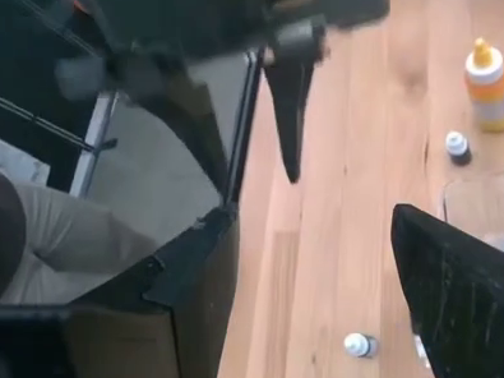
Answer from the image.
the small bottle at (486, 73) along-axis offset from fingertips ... 23.4 cm
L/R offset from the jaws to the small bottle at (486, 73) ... right 15.6 cm
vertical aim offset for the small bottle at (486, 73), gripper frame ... up 0.7 cm
